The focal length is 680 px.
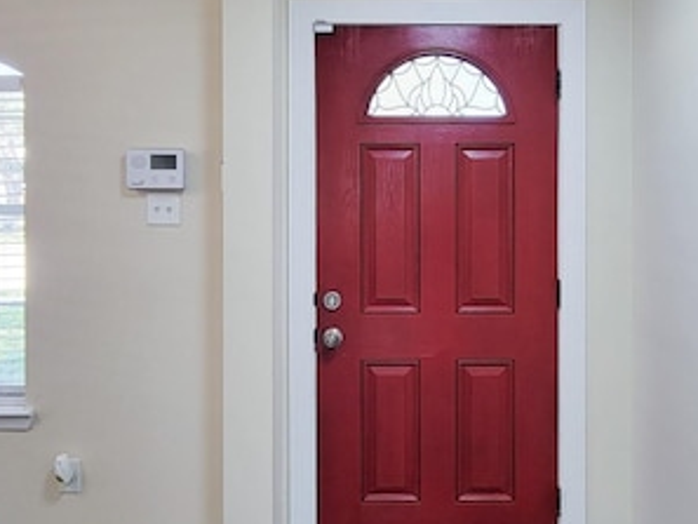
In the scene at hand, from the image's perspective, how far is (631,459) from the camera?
245 cm

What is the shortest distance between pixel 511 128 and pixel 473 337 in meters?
0.78

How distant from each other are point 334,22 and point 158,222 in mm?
965

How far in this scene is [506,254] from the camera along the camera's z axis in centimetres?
249

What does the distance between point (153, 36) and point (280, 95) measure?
1.71 ft

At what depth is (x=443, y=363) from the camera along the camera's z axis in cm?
253

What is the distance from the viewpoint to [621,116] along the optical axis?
2.41 meters

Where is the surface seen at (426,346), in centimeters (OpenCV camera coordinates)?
(29, 31, 253)

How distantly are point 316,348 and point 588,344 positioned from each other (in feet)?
3.27

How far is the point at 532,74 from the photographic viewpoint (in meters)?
2.44

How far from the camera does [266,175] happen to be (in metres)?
2.34

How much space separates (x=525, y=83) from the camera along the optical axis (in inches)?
96.3

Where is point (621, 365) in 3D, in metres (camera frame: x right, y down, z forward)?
(1.00, 0.38, 2.45)

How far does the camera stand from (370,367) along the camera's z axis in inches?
100.0

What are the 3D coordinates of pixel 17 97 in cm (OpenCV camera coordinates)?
(-122, -61, 258)

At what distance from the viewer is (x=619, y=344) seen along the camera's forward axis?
2.44 meters

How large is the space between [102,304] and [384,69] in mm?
1341

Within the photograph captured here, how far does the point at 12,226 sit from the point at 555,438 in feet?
7.13
